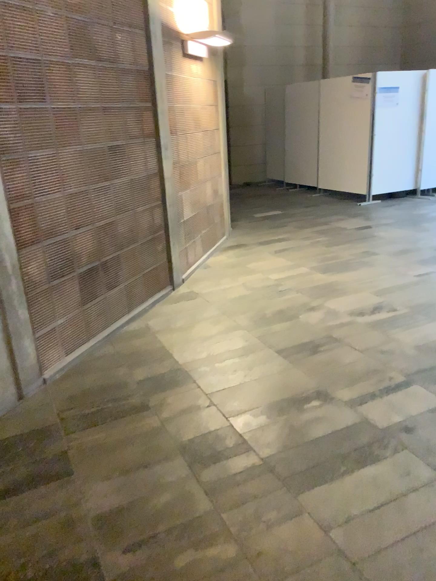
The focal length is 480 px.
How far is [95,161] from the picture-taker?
10.5 ft

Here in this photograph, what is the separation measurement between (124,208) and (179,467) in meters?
2.05

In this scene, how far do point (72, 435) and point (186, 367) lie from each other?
0.83 metres

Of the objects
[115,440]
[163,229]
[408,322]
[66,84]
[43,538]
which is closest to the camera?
[43,538]

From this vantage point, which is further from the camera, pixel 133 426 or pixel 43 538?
pixel 133 426

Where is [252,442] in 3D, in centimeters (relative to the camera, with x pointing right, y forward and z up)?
(16, 227, -75)

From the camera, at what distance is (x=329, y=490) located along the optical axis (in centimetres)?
194

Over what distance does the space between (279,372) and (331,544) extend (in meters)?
1.23

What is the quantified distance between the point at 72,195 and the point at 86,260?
0.44 meters

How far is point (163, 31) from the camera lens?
157 inches

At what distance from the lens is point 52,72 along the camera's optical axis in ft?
9.07

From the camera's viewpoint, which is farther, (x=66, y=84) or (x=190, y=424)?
(x=66, y=84)

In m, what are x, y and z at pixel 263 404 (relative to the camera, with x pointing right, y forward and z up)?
(0.25, 2.56, -0.64)

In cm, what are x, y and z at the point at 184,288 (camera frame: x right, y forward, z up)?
(-30, 436, -4)

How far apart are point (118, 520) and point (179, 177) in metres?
3.24

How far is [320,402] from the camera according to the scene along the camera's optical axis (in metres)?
2.55

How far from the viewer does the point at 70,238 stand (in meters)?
3.03

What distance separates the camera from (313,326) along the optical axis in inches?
136

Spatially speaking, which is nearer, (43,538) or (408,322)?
(43,538)

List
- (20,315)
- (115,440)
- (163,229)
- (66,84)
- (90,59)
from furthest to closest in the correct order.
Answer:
1. (163,229)
2. (90,59)
3. (66,84)
4. (20,315)
5. (115,440)

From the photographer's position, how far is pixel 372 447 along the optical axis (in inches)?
86.0

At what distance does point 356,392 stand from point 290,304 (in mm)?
1346

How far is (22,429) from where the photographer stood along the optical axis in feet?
8.09
